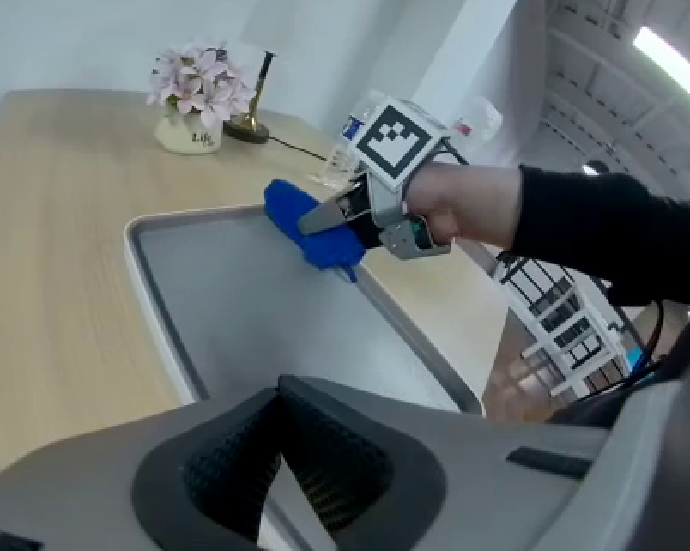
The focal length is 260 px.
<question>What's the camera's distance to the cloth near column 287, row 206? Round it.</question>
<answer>33 cm</answer>
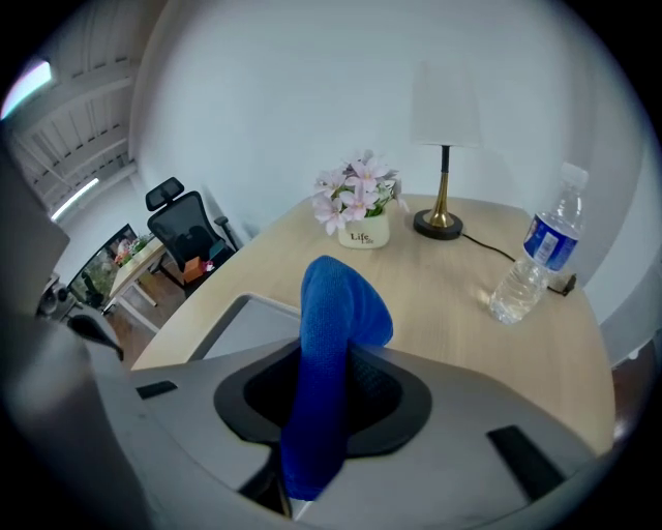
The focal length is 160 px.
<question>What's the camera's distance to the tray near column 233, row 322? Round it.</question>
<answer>26 cm</answer>
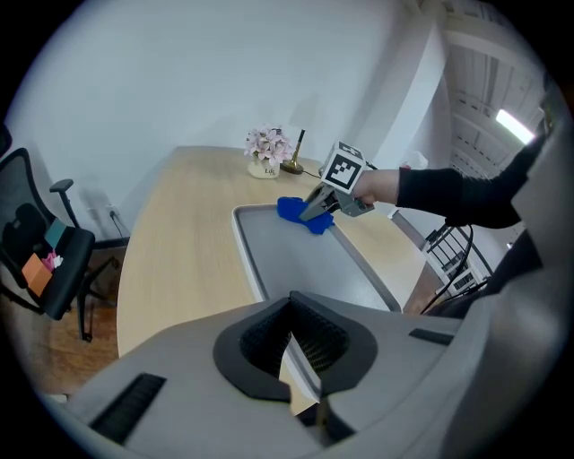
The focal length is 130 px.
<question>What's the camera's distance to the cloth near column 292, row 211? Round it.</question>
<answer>34 cm</answer>
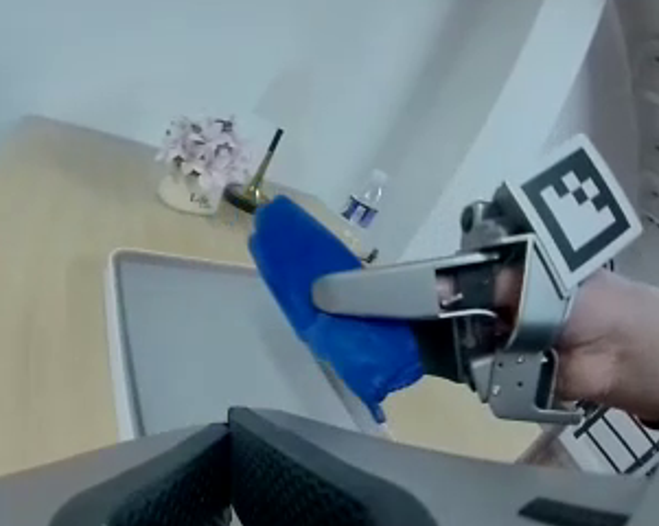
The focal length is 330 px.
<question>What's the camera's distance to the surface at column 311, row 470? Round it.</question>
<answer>7 cm</answer>
